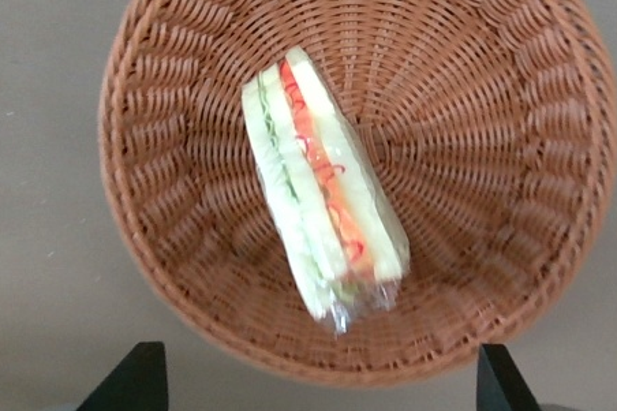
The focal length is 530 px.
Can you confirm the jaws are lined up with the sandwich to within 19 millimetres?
No.
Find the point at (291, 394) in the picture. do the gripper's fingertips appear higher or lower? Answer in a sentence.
In the picture, the gripper's fingertips appear higher than the point at (291, 394).
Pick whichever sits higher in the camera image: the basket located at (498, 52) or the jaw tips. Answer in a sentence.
The basket located at (498, 52) is higher in the camera image.
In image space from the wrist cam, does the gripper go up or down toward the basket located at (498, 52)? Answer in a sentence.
Move up in the image.
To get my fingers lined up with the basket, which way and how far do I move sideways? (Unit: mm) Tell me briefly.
Probably 96 millimetres right.
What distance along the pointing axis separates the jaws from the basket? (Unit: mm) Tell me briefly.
Roughly 186 millimetres ahead of the tips.
